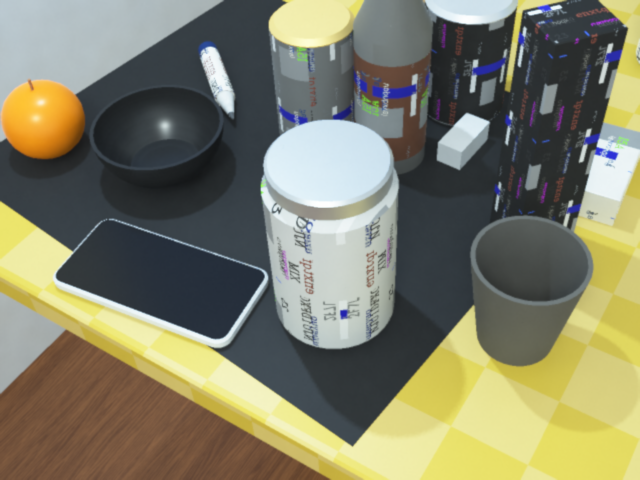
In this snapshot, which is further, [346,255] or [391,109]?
[391,109]

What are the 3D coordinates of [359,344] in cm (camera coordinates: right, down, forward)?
(2.7, 7.2, 56.1)

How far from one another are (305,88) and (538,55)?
206 mm

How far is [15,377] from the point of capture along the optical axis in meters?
1.303

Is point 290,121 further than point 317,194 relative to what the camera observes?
Yes

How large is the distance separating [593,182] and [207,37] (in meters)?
0.415

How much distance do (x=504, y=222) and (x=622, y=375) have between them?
128 millimetres

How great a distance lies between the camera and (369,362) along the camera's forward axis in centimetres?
55.0

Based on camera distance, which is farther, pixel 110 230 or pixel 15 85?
pixel 15 85

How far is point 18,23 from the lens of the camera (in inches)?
41.33

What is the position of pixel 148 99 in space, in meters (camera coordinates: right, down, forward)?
(-0.148, -0.121, 0.704)

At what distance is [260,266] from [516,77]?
23.1cm

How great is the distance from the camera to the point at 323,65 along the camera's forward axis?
0.613 meters

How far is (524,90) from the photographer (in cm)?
50.5

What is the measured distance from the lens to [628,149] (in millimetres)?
643

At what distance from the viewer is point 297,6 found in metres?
0.631

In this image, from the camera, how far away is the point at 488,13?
635mm

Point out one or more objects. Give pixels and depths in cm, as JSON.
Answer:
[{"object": "can", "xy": [469, 57], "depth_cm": 65.6}, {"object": "block", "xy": [462, 141], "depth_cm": 67.1}]
